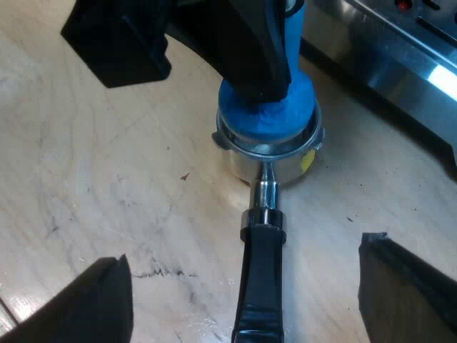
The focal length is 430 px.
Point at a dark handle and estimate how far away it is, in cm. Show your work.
Pixel: (259, 311)
Endpoints: (240, 283), (281, 284)
Apparent size = sqrt((281 - 240)**2 + (284 - 283)**2) = 41 px
Physical size ~ 2.1 cm
Depth = focal length * physical size / apparent size = 430 * 2.1 / 41 = 22.0 cm
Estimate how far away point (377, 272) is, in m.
0.103
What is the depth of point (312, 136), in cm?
23.7
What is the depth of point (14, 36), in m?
0.323
